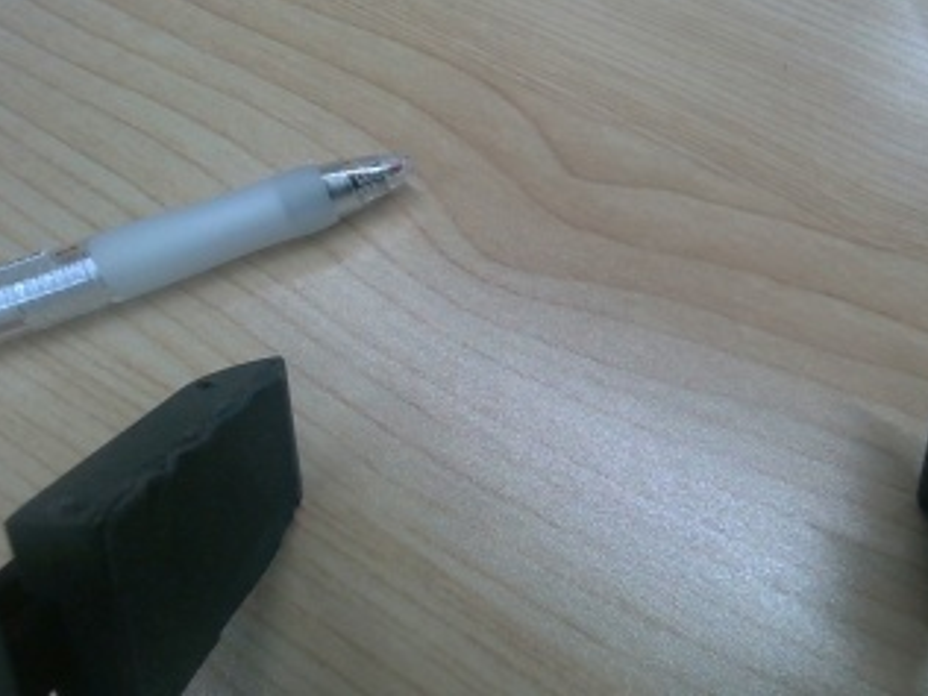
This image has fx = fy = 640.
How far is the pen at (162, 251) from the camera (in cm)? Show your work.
True size ≈ 1.2 cm
Edge pixels: (151, 217), (174, 284)
Size in the image = √((174 − 151)² + (284 − 217)²) = 71 px
Depth = focal length × true size ÷ size in the image = 640 × 1.2 ÷ 71 = 10.8 cm
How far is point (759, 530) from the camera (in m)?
0.094
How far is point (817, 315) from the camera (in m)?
0.110
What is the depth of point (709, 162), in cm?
12.6
